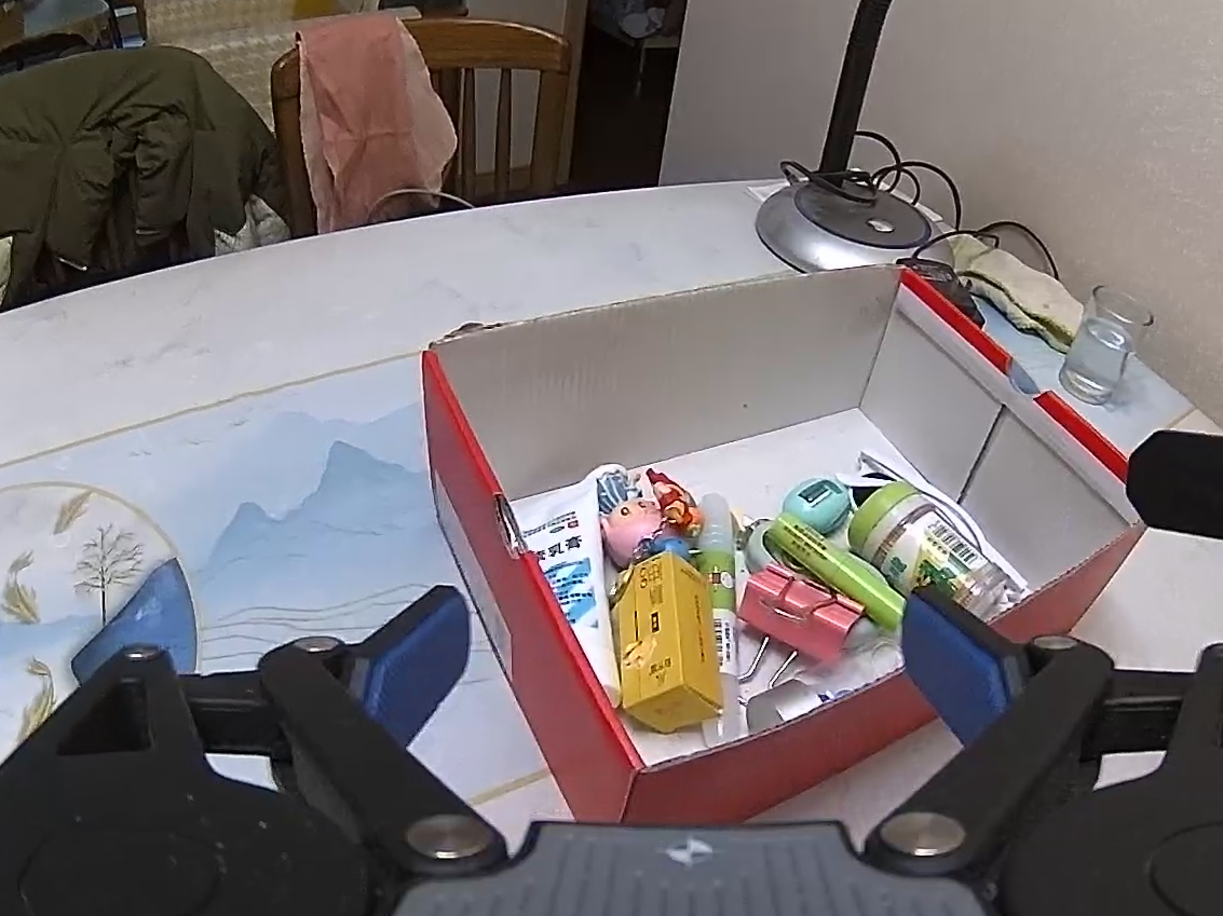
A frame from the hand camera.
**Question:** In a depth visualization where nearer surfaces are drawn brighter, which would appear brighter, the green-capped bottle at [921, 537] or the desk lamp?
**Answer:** the green-capped bottle

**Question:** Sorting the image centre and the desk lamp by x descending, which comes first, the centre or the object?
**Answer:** the object

